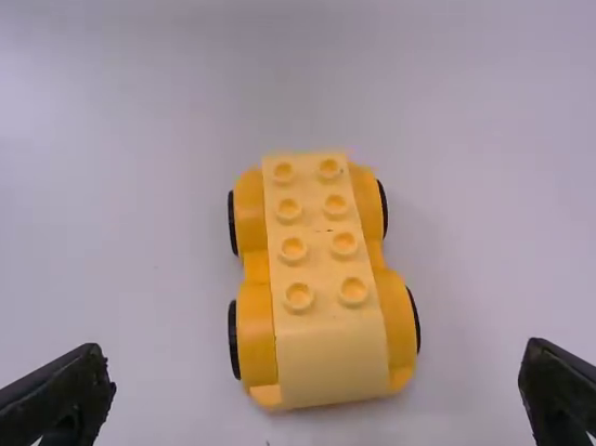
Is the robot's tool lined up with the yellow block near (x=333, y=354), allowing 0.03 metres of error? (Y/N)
Y.
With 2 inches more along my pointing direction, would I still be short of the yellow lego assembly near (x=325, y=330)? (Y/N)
N.
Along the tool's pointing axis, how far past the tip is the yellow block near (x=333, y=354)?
0.020 metres.
